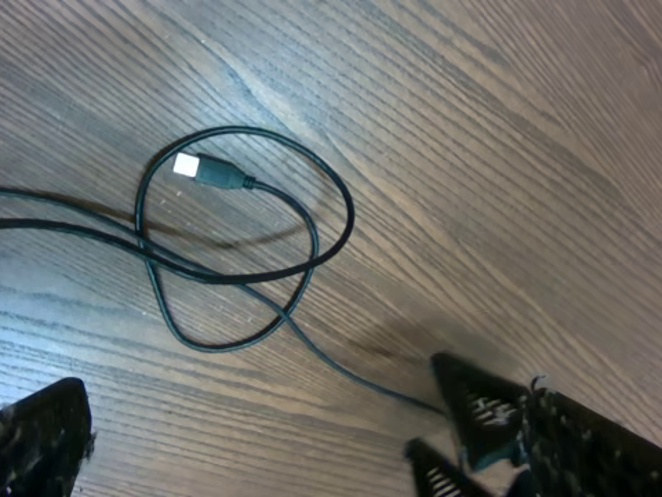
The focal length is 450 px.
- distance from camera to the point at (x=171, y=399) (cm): 30
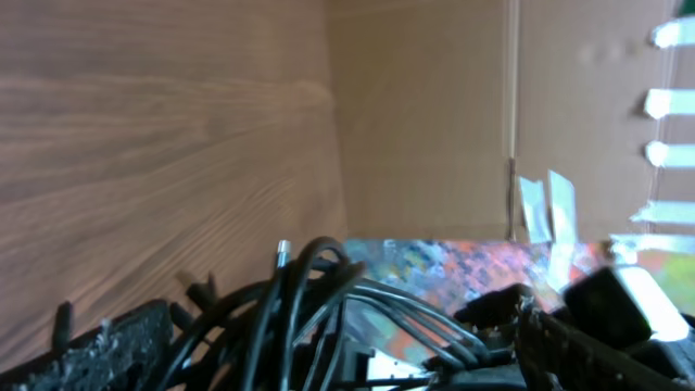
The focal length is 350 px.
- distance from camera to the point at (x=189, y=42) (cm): 41
